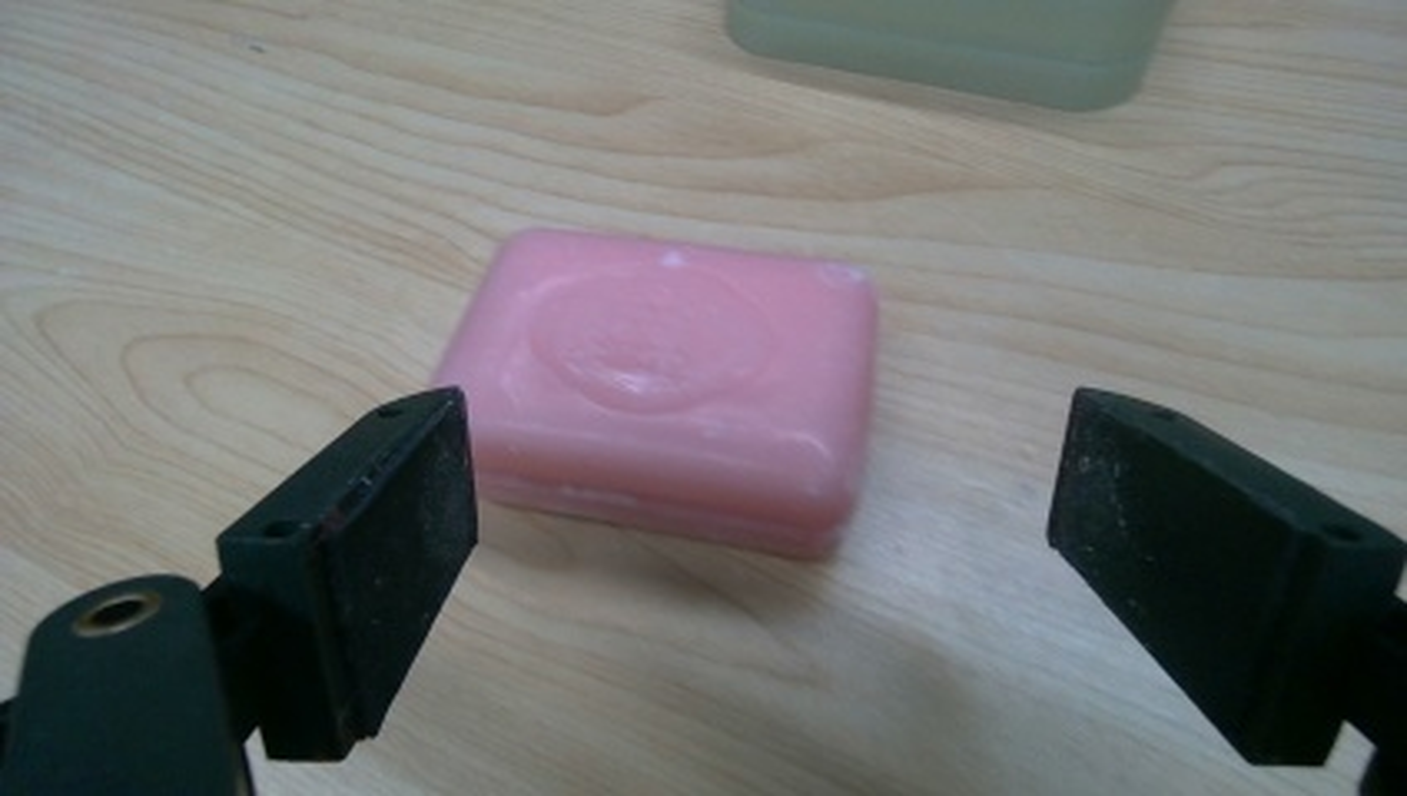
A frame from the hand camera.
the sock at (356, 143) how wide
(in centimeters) Not found
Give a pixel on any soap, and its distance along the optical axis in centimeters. (665, 389), 13.0 cm
